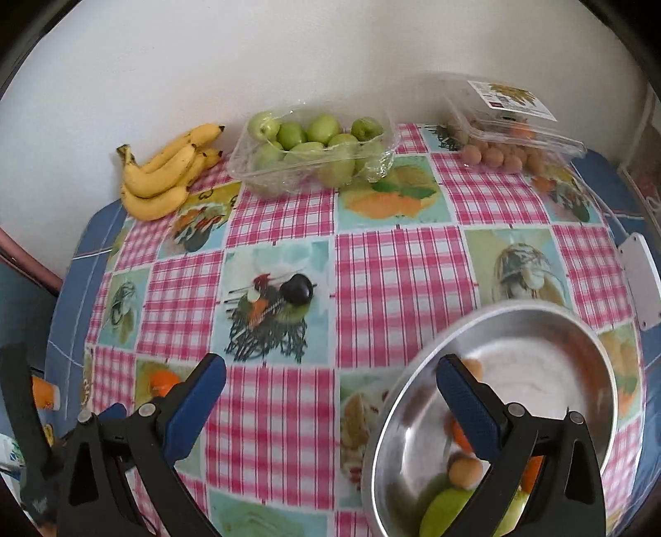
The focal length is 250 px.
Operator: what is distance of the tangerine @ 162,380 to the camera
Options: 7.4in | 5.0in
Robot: 7.4in
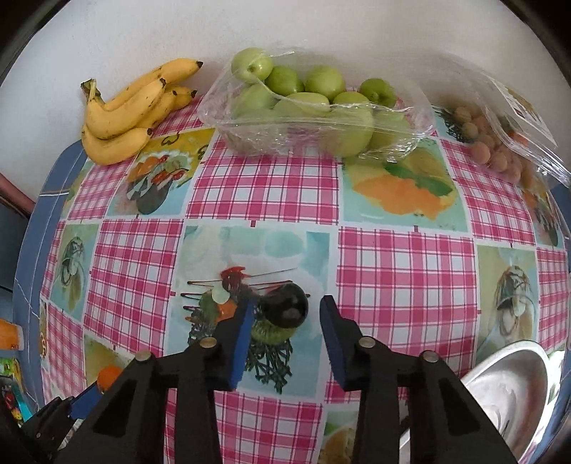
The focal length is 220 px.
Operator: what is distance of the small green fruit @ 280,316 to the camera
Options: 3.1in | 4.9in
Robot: 4.9in
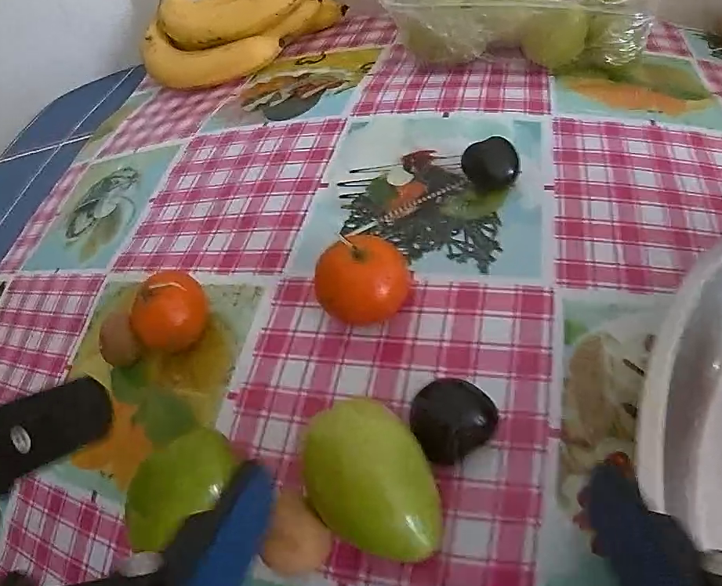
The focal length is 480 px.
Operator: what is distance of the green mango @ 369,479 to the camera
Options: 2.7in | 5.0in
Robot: 5.0in
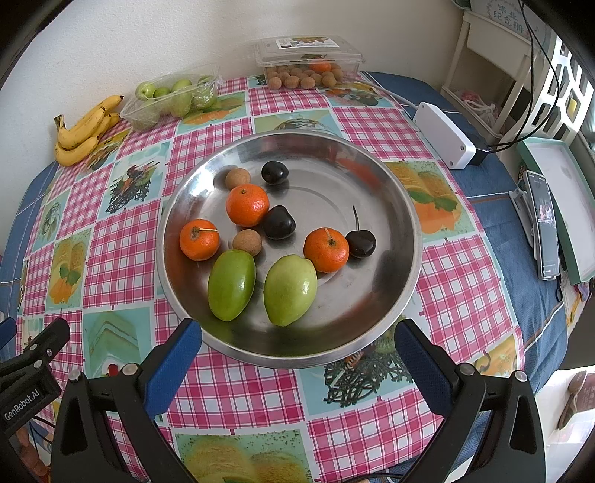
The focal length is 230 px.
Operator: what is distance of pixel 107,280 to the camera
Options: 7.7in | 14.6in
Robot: 7.7in
